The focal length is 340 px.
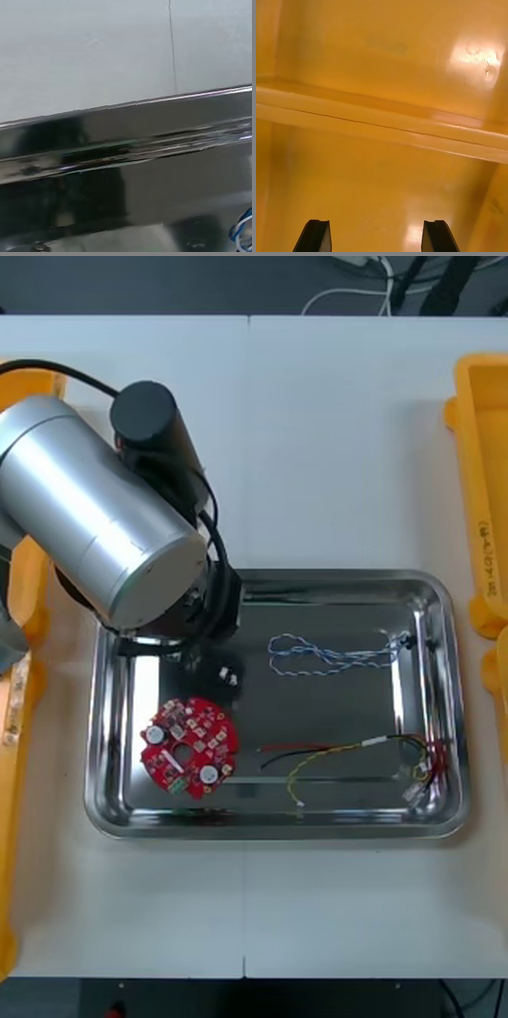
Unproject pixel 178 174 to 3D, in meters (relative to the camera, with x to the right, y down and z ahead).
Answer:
(0.023, 0.022, 0.153)

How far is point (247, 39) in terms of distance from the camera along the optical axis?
15.3 centimetres

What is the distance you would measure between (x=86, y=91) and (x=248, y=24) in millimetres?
73

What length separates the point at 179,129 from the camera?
119 mm

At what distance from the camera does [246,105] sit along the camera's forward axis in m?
0.122

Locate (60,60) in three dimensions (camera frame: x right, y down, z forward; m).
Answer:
(-0.026, -0.026, 0.136)

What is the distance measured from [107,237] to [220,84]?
3.29 inches

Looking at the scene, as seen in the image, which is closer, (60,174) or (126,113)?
(126,113)

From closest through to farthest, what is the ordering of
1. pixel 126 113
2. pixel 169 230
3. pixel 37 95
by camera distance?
pixel 126 113 < pixel 37 95 < pixel 169 230

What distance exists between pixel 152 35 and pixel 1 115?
6.9 cm

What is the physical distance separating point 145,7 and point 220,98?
0.049 meters

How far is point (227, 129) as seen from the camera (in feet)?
0.504

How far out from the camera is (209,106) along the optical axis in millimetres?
119

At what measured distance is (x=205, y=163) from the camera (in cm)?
15.5

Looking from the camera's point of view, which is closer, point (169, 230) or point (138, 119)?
point (138, 119)

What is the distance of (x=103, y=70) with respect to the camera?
14.0 centimetres

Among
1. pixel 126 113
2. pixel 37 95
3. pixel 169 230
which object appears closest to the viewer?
pixel 126 113

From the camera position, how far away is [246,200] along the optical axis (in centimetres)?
16.3

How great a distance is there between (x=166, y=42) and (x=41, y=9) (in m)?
0.051

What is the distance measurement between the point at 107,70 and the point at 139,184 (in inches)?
2.00

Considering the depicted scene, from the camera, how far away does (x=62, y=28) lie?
134mm

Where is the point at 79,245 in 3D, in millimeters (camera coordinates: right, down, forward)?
(-21, 54, 148)
